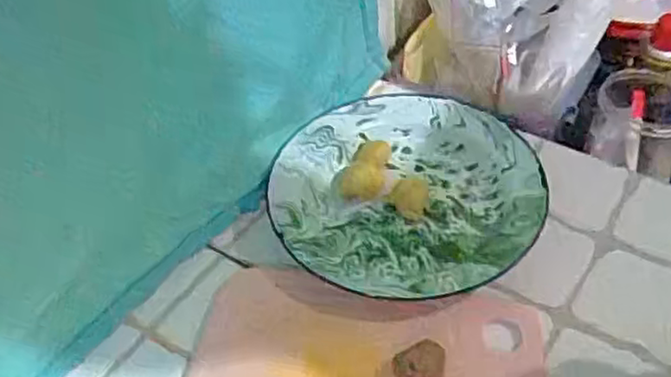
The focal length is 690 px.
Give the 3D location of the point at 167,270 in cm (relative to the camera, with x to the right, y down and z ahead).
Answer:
(-12.9, 6.3, 53.2)

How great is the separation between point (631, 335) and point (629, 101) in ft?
1.077

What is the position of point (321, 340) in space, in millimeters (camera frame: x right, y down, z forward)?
(-10, 104, 476)

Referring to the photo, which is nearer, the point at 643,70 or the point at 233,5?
the point at 233,5

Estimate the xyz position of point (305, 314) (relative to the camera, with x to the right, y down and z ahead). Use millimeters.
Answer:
(-21, 89, 492)

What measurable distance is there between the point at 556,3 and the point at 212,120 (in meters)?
0.396

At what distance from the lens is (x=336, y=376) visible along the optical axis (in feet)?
1.505

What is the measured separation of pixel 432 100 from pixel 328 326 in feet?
0.754

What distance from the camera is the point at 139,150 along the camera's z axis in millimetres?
516

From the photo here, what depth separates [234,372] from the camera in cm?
46.0

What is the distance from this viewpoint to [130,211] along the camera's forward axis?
522 mm

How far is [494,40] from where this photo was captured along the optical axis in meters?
0.726

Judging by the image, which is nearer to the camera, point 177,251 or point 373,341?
point 373,341

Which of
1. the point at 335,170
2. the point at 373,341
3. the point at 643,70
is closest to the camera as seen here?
the point at 373,341

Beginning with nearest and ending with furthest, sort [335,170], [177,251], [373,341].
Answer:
[373,341] < [177,251] < [335,170]

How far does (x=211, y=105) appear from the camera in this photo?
52.1 centimetres

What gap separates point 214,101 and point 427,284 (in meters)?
0.207

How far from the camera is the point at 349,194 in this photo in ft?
1.869

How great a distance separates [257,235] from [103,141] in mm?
140

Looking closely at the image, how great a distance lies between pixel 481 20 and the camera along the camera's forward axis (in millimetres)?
711

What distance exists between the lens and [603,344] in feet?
1.561

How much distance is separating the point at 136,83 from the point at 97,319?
172mm
